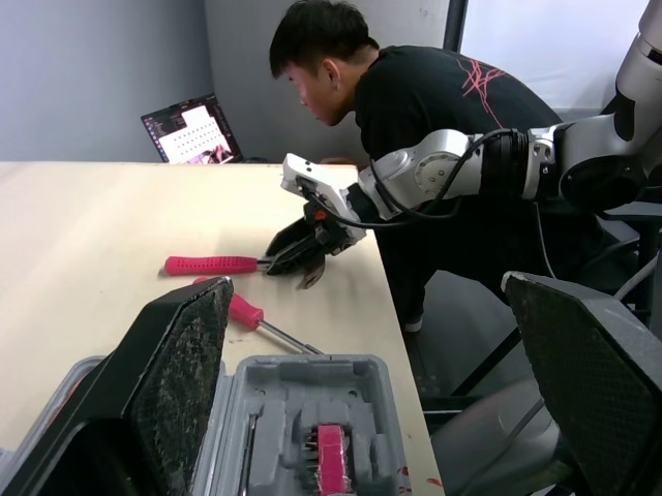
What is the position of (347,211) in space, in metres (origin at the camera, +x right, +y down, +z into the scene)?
(0.014, -0.038, 0.409)

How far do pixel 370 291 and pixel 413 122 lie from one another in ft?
1.565

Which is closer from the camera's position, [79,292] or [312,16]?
[79,292]

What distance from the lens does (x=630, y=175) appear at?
314 mm

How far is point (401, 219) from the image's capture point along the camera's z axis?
447 millimetres

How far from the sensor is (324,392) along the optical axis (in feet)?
1.023

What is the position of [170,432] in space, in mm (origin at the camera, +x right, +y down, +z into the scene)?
(-26, 30, 65)

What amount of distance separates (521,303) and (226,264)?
390mm

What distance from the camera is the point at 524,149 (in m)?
0.365

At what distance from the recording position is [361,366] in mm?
324

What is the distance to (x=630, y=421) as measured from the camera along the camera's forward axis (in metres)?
0.062

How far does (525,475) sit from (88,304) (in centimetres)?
44.9

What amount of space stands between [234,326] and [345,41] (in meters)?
0.679

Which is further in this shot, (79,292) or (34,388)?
(79,292)

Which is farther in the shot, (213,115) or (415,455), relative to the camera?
(213,115)

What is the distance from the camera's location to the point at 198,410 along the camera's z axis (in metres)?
0.077

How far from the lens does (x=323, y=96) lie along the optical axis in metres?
0.873

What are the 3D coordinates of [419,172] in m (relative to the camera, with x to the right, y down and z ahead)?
(0.081, -0.073, 0.384)

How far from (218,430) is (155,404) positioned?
0.234 meters

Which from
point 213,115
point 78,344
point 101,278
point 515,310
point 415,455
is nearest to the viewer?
point 515,310

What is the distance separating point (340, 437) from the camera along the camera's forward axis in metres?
0.268

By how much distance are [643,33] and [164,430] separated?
1.171 ft

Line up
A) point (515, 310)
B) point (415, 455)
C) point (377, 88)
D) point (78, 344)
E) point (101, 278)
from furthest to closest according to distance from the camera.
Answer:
1. point (377, 88)
2. point (101, 278)
3. point (78, 344)
4. point (415, 455)
5. point (515, 310)
